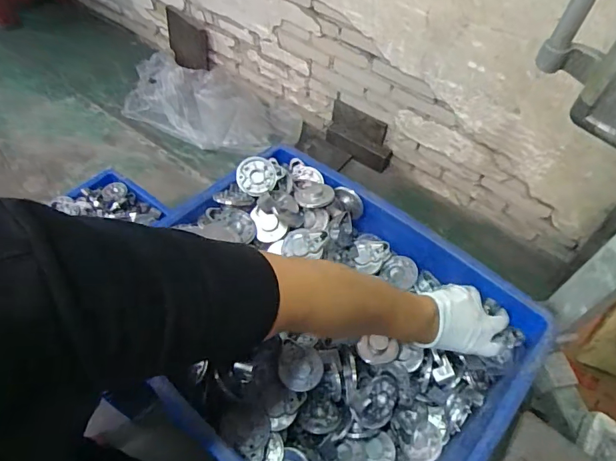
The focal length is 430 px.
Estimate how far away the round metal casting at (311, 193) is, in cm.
70.0
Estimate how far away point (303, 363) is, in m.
0.604
